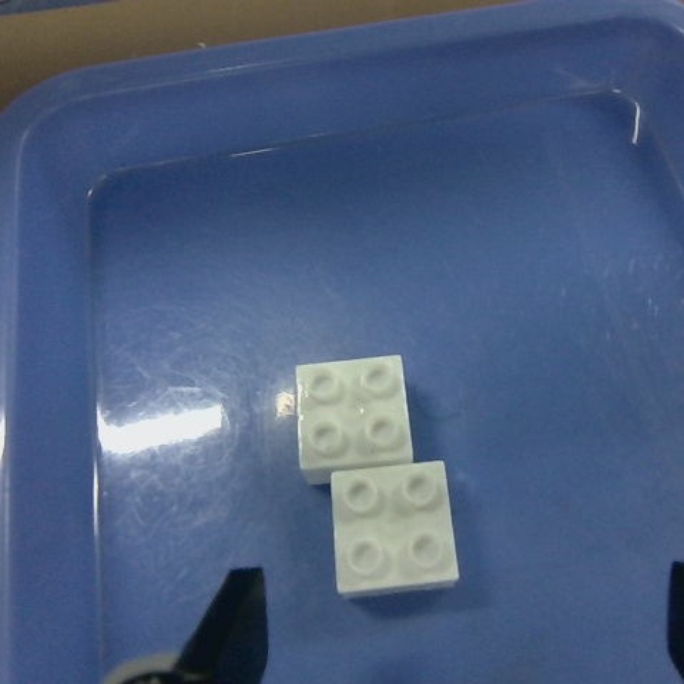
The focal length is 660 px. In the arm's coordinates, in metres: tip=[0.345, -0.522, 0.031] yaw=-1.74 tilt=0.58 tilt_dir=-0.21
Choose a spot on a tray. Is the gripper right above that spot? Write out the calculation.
Tray: at (552, 203)
Spot straight below the gripper: (455, 600)
Gap right in the image: about 0.040 m
Gap up in the image: about 0.138 m
Image right, in the arm's axes = (cos(yaw), sin(yaw)) = (cos(-1.74), sin(-1.74)) = (-0.168, -0.986)
Image up, in the arm's axes = (-sin(yaw), cos(yaw)) = (0.986, -0.168)
Move = gap right * image right + gap up * image up = 0.040 * (-0.168, -0.986) + 0.138 * (0.986, -0.168) = (0.129, -0.063) m
Goal = tip + move = (0.345, -0.522) + (0.129, -0.063) = (0.474, -0.585) m
Distance to move = sqrt(0.129^2 + (-0.063)^2) = 0.144 m
Lined up (within 0.02 m)? 0.144 >= 0.02, so no
